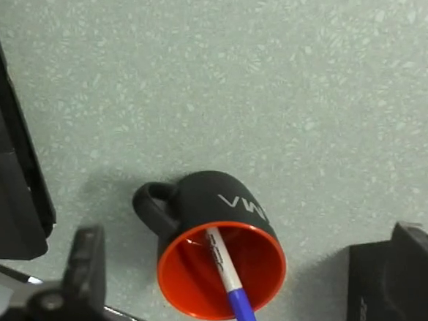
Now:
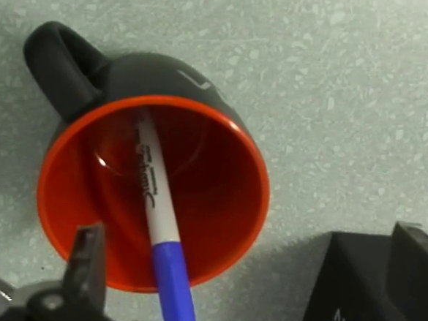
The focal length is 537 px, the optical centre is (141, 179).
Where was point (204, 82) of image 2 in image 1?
[234, 198]
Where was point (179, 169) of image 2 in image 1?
[235, 233]
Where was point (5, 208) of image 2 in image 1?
[133, 275]
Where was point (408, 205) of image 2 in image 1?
[396, 219]
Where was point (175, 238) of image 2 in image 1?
[239, 286]
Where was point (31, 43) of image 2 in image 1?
[136, 202]
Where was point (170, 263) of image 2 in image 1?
[239, 302]
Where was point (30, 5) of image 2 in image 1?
[124, 163]
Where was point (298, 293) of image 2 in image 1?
[338, 289]
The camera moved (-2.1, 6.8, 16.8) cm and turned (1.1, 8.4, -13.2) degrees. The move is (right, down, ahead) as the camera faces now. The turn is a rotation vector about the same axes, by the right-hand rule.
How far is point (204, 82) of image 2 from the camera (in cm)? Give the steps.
In image 1: (234, 198)
Lens distortion: small
With the camera's turn undone = (234, 198) rotated by (-1.1, -8.4, 13.2) degrees = (147, 219)
Shift in y = 219 - 82 = 137 px
Pixels from centre = 219 - 179 = 40 px
Depth = (focal length * move down - pixels from centre * move ahead) / shift = (537 * 6.8 - 40 * 16.8) / 137 = (3651.6 - 672) / 137 = 2979.6 / 137 = 21.7 cm
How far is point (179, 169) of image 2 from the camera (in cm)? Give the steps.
In image 1: (235, 233)
Lens distortion: small
With the camera's turn undone = (235, 233) rotated by (-1.1, -8.4, 13.2) degrees = (140, 253)
Shift in y = 253 - 169 = 84 px
Pixels from centre = 253 - 179 = 74 px
Depth = (focal length * move down - pixels from centre * move ahead) / shift = (537 * 6.8 - 74 * 16.8) / 84 = (3651.6 - 1243.2) / 84 = 2408.4 / 84 = 28.7 cm
